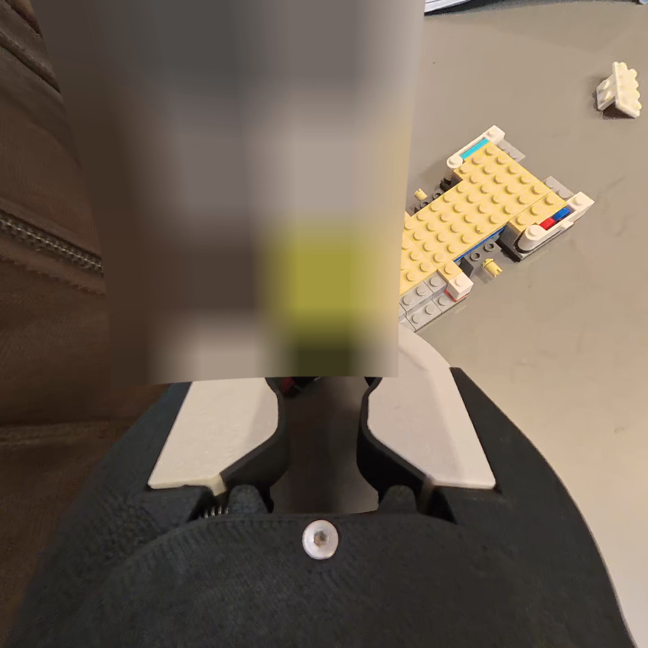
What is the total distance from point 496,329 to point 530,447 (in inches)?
3.73

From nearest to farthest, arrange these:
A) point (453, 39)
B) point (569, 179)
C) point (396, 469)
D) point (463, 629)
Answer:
point (463, 629), point (396, 469), point (569, 179), point (453, 39)

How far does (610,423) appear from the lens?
125 millimetres

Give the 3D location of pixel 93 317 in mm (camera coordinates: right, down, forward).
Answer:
(-112, -2, 147)

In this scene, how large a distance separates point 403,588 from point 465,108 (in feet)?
0.82

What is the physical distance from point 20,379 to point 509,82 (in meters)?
0.30

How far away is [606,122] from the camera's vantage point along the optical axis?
170 millimetres

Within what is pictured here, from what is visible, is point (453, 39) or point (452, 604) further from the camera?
point (453, 39)

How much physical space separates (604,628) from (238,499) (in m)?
0.06

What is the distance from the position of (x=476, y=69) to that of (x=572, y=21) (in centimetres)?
6.4

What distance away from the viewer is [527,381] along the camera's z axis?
138 millimetres

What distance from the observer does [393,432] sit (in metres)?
0.07

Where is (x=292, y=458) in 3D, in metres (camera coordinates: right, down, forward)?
(-0.017, 0.071, 0.154)

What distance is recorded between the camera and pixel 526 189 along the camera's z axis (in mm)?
146

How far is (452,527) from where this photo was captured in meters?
0.05

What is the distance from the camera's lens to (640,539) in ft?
0.36

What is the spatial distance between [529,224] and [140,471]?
0.574 feet

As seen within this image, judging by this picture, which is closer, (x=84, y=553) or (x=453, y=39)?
(x=84, y=553)

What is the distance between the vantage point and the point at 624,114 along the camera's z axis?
0.554ft

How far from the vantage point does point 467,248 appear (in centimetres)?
14.5

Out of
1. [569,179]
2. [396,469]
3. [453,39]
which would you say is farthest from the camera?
[453,39]

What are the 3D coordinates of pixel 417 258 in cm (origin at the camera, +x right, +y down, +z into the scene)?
(4.6, -3.1, 14.8)
